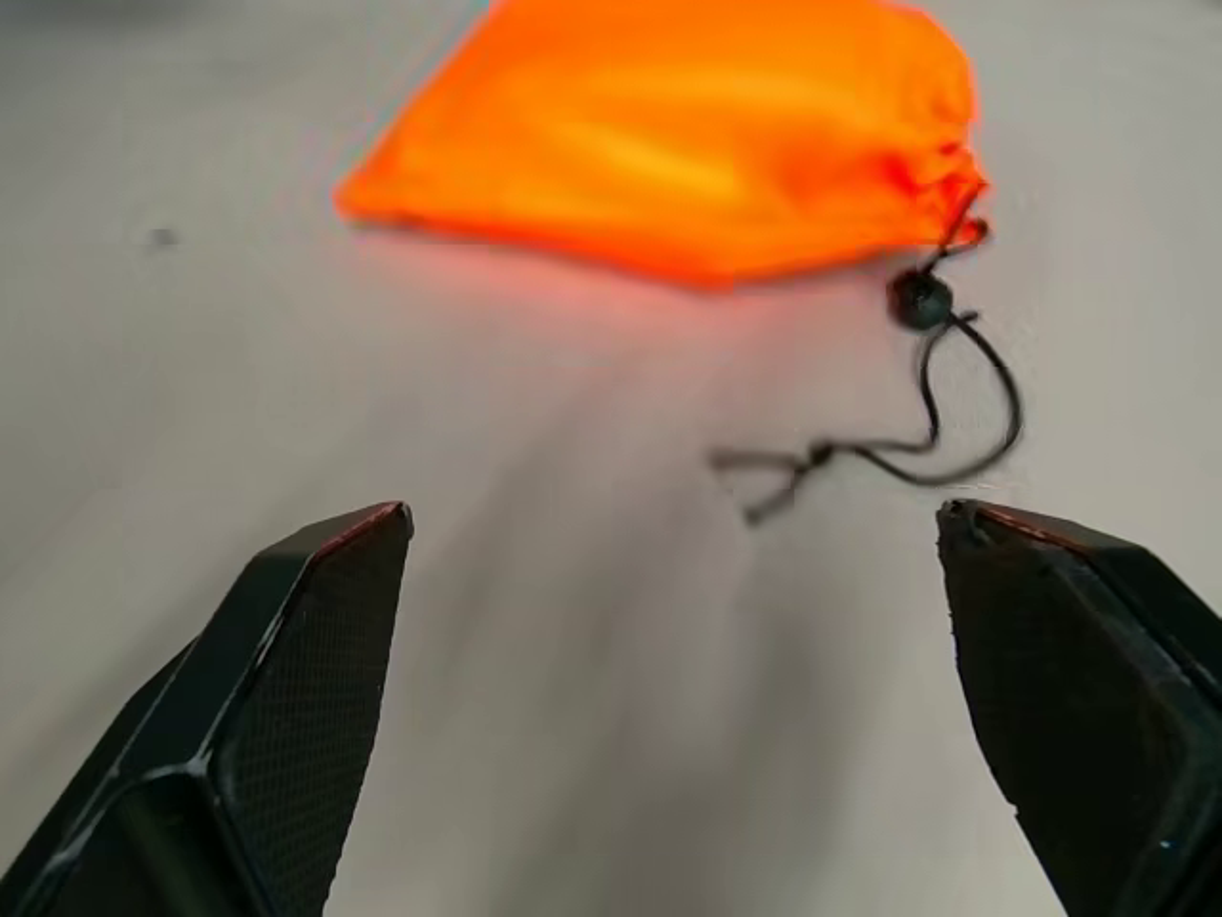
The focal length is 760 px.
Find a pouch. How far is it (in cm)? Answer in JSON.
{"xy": [669, 127], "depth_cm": 21.2}
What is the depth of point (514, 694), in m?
0.153
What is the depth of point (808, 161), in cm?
21.3
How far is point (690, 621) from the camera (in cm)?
17.2
